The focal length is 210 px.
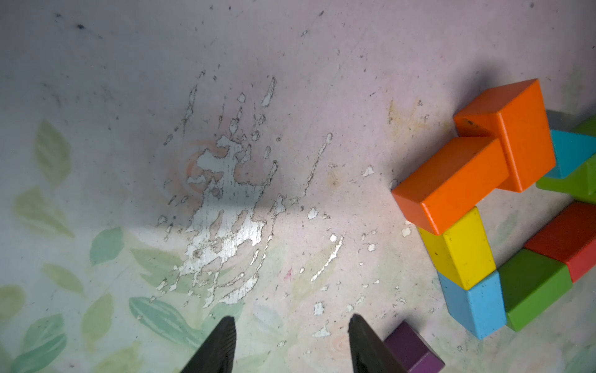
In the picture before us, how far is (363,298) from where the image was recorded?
0.173 meters

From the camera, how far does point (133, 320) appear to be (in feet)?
0.460

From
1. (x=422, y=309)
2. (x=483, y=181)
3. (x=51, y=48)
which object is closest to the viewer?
(x=51, y=48)

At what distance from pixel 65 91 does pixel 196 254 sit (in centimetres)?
10.4

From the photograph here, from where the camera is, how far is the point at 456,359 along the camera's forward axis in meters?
0.220

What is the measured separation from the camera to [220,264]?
0.142 m

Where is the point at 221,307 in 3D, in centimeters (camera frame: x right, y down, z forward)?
(-5.1, 7.6, 15.0)

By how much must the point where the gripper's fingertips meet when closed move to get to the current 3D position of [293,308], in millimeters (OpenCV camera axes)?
(0, 32, 67)

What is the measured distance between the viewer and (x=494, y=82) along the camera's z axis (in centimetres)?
14.6

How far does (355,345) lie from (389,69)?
14.1cm

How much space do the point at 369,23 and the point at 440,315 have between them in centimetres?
23.5

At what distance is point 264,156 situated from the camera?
0.129 m

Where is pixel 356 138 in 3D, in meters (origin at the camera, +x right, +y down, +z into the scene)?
(0.042, -0.034, 0.137)

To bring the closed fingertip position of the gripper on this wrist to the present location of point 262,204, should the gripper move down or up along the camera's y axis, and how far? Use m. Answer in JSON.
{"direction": "up", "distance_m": 0.044}

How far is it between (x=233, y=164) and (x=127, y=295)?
106 millimetres

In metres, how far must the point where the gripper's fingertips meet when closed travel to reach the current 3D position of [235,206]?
0.068

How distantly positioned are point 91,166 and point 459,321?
0.296 meters

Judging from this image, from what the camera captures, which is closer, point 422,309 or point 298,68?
point 298,68

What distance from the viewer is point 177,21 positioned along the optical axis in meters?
0.104

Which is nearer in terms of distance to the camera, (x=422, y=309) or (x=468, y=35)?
(x=468, y=35)

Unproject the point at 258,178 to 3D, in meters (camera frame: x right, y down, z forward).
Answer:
(-0.022, -0.009, 0.132)

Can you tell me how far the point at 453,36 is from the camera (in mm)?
132

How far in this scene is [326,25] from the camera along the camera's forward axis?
117 millimetres

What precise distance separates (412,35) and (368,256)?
141 millimetres

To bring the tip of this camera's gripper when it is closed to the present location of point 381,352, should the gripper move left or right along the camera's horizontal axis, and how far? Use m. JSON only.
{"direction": "right", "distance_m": 0.029}

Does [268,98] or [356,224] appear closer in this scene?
[268,98]

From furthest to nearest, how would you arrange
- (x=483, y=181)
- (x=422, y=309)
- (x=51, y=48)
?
(x=422, y=309) → (x=483, y=181) → (x=51, y=48)
